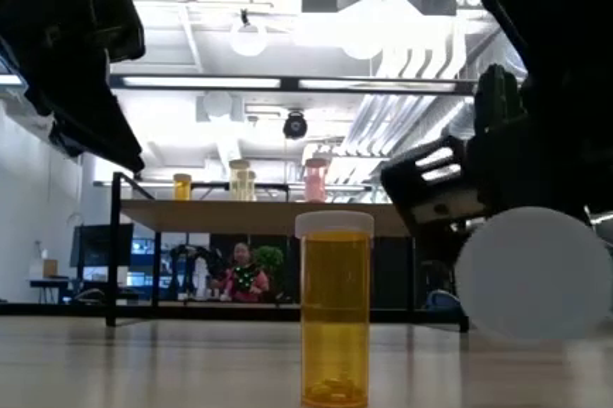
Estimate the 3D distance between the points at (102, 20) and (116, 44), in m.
0.026
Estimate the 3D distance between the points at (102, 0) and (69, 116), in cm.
10.6
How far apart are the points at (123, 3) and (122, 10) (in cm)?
0.7
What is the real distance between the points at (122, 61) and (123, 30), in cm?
5.2
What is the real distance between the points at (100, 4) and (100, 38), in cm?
2.5
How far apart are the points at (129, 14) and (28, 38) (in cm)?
11.1
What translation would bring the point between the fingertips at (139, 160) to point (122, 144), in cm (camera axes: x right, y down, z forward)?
-0.7, -0.8, -2.2
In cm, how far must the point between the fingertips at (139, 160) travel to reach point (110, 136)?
3.2
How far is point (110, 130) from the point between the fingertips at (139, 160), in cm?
3.4
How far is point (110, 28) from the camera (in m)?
0.371
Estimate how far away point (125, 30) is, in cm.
38.1
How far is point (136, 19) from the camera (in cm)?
37.7
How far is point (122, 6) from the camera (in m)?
0.375
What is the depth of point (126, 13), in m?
0.375
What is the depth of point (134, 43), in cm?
40.1
